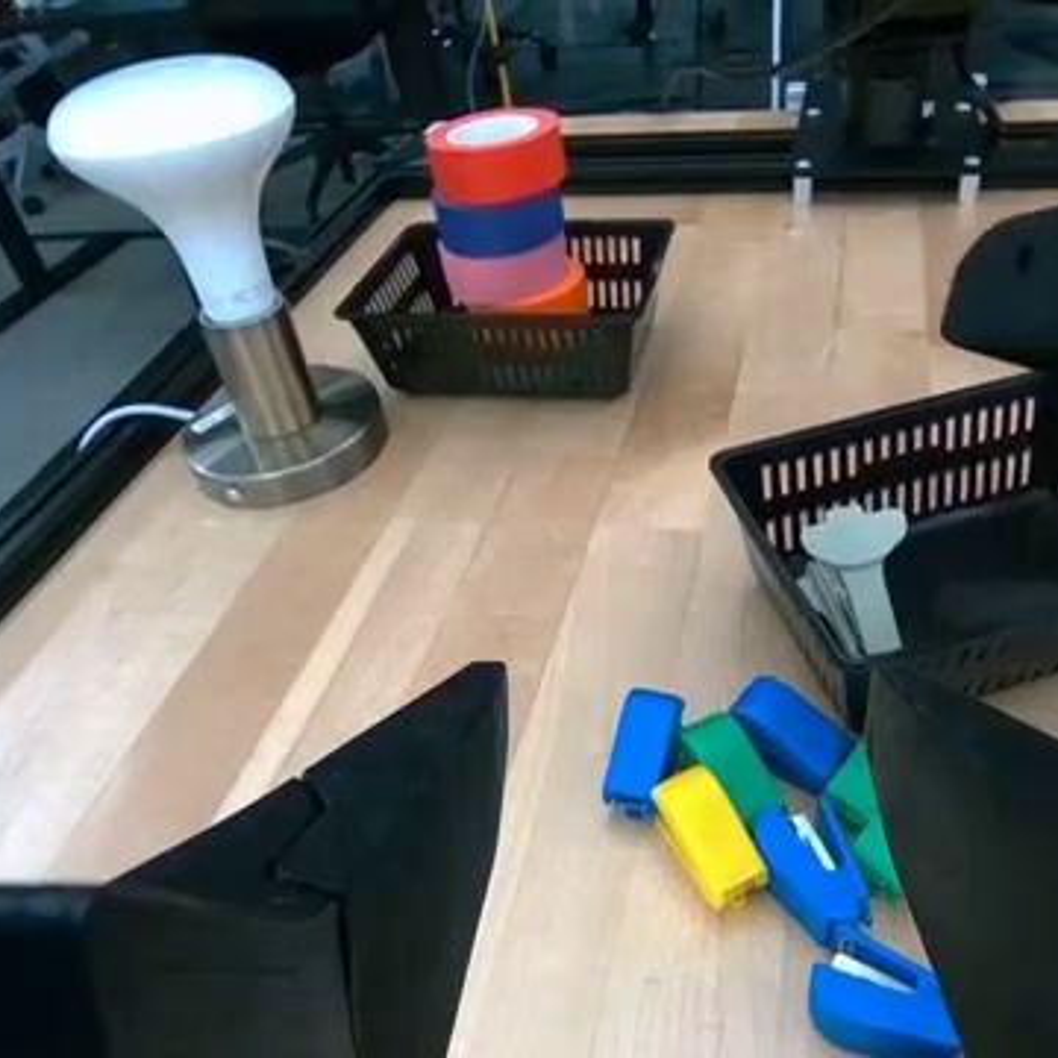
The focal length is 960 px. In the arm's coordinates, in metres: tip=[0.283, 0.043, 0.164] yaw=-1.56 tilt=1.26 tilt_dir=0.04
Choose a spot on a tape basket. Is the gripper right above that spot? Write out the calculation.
Tape basket: pixel (527, 295)
Where the gripper would land: below the picture
Error right in the picture ≈ -0.054 m
Error up in the picture ≈ 0.369 m
Picture right, in the arm's axes = (cos(yaw), sin(yaw)) = (cos(-1.56), sin(-1.56)) = (0.011, -1.000)
Picture up, in the arm's axes = (-sin(yaw), cos(yaw)) = (1.000, 0.011)
Move = error right × picture right + error up × picture up = -0.054 × (0.011, -1.000) + 0.369 × (1.000, 0.011) = (0.368, 0.058) m
New position = tip + move = (0.283, 0.043) + (0.368, 0.058) = (0.651, 0.101) m
Length of the move = √(0.368² + 0.058²) = 0.373 m
Lined up (within 0.02 m)? 0.373 ≥ 0.02, so no
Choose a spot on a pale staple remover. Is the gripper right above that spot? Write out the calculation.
Pale staple remover: pixel (853, 574)
Where the gripper would land: below the picture
Error right in the picture ≈ 0.065 m
Error up in the picture ≈ 0.173 m
Picture right, in the arm's axes = (cos(yaw), sin(yaw)) = (cos(-1.56), sin(-1.56)) = (0.011, -1.000)
Picture up, in the arm's axes = (-sin(yaw), cos(yaw)) = (1.000, 0.011)
Move = error right × picture right + error up × picture up = 0.065 × (0.011, -1.000) + 0.173 × (1.000, 0.011) = (0.174, -0.063) m
New position = tip + move = (0.283, 0.043) + (0.174, -0.063) = (0.457, -0.020) m
Length of the move = √(0.174² + (-0.063)²) = 0.185 m
Lined up (within 0.02 m)? 0.185 ≥ 0.02, so no
